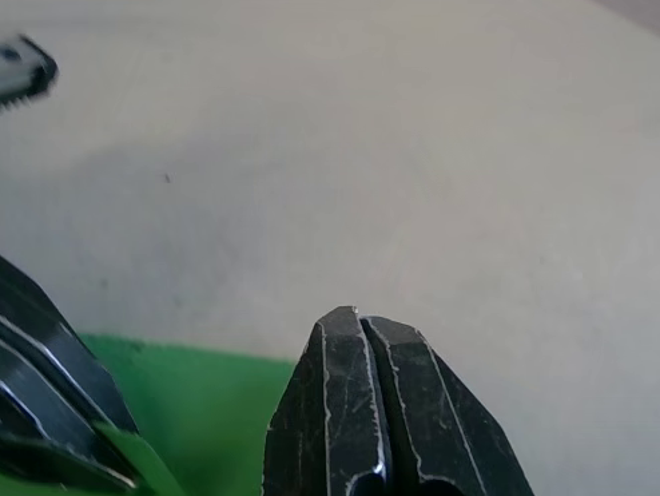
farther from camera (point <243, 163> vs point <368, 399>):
Point <243, 163>
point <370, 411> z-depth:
6.4 centimeters
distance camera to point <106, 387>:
9.5 centimeters
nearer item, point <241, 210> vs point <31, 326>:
Point <31, 326>
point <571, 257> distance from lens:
14.4 centimeters
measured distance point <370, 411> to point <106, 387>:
5.5 centimeters
